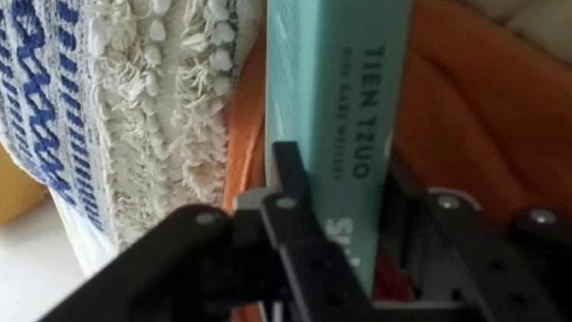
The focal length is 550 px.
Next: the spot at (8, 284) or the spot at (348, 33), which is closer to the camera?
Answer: the spot at (348, 33)
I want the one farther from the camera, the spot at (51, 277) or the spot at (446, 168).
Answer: the spot at (51, 277)
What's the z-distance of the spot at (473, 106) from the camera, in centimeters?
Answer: 32.4 centimetres
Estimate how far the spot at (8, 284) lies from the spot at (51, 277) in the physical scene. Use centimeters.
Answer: 16.5 centimetres
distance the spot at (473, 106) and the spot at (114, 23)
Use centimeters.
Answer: 22.0 centimetres
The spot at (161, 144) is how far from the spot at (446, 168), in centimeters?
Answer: 19.5 centimetres
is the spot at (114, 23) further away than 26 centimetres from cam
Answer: yes
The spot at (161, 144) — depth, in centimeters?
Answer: 39.9 centimetres
